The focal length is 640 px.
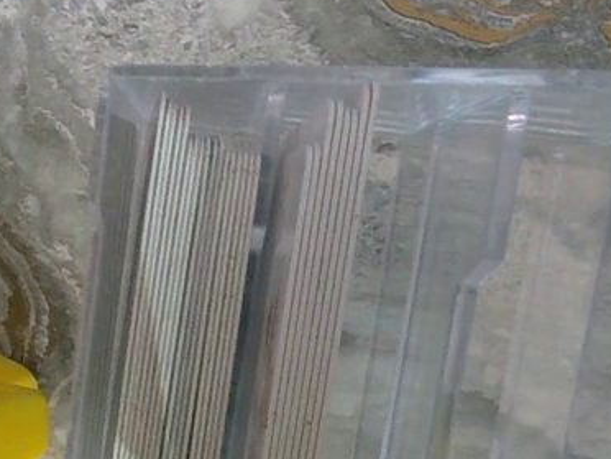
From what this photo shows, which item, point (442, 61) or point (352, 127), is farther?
point (442, 61)

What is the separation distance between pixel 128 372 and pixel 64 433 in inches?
3.33

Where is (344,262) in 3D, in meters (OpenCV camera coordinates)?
(0.005, 0.004, 0.080)

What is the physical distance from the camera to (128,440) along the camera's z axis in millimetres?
90

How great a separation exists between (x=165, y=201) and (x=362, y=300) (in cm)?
6.5

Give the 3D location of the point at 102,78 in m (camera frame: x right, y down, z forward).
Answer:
(-0.051, -0.038, 0.159)

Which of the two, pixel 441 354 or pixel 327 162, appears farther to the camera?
pixel 441 354

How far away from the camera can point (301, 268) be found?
0.261ft

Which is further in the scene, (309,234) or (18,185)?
(18,185)

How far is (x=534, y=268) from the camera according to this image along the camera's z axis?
0.448 feet

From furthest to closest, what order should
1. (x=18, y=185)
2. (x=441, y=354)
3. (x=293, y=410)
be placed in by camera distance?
(x=18, y=185), (x=441, y=354), (x=293, y=410)

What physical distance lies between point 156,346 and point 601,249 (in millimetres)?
92

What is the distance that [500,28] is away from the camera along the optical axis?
0.140 meters

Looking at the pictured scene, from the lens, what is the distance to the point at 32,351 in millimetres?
161

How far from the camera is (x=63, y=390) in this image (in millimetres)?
159

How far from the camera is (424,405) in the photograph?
0.140m

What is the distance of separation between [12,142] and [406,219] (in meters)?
0.104

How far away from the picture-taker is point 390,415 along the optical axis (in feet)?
0.464

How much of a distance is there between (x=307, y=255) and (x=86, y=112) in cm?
10.3

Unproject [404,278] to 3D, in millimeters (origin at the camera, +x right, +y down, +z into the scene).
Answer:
(21, 11, 142)

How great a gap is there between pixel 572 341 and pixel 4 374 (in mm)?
129

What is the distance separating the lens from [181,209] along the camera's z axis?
91 mm

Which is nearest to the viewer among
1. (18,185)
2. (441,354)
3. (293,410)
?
(293,410)
